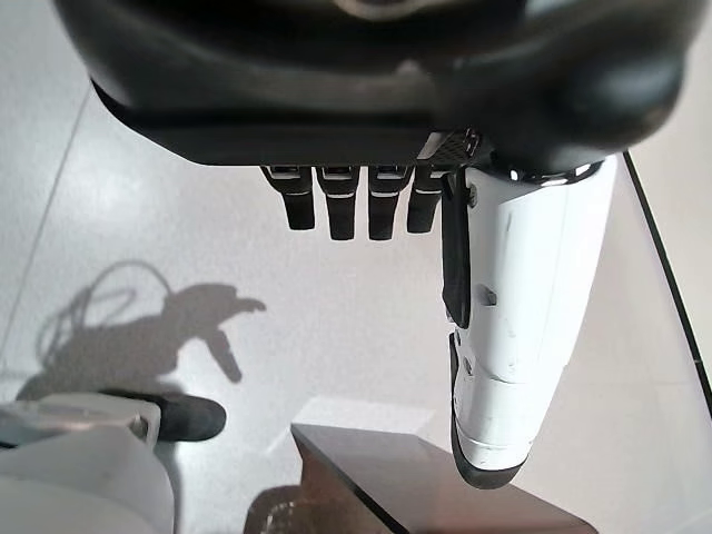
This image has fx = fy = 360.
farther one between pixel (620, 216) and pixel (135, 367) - pixel (620, 216)
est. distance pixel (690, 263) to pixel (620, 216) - 0.241 metres
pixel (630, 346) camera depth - 1.023 metres
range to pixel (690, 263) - 1.099 metres
